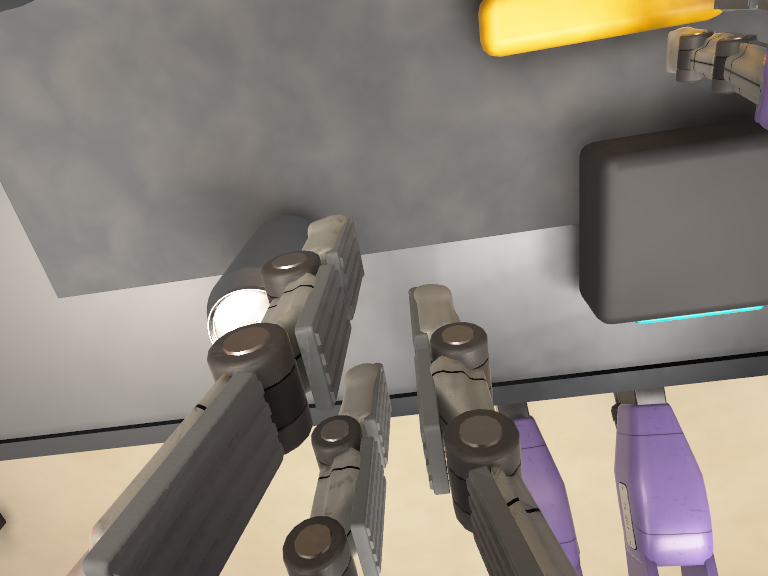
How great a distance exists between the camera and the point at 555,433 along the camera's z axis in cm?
149.1

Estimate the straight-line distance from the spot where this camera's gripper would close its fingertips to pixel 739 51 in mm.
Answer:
202

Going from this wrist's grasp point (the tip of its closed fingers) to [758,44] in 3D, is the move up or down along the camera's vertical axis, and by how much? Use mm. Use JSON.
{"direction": "up", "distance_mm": 117}

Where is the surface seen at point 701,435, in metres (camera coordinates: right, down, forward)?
(0.911, 0.423, 1.479)

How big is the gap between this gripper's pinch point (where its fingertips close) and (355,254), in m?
0.030

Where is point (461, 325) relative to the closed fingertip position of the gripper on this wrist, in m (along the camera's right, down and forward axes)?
(0.018, -0.008, -0.017)

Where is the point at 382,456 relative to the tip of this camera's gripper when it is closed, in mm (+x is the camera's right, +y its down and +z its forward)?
(-3, 34, 5)

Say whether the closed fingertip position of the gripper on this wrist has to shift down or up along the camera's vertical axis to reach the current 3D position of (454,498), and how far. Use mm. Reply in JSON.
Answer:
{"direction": "down", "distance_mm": 25}

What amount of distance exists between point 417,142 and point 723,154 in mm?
185

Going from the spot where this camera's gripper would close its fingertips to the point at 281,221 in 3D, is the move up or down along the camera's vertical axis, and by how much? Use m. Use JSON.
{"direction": "up", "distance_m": 0.064}

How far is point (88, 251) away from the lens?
39.7cm

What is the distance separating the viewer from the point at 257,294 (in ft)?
0.919

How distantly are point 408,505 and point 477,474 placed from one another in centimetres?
167.9

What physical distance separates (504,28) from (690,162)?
135 mm

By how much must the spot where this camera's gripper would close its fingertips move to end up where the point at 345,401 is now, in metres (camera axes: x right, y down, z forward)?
(-0.015, 0.018, 0.010)

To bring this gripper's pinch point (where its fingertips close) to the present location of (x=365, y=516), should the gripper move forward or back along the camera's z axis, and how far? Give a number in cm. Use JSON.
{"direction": "back", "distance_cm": 3.1}

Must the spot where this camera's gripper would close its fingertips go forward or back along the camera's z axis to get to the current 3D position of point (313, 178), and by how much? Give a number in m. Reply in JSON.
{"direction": "forward", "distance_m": 0.214}

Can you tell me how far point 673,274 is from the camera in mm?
335

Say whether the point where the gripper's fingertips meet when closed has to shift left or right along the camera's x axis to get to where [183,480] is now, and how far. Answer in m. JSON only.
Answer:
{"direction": "left", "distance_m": 0.029}

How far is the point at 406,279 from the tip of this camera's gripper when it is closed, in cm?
25.2
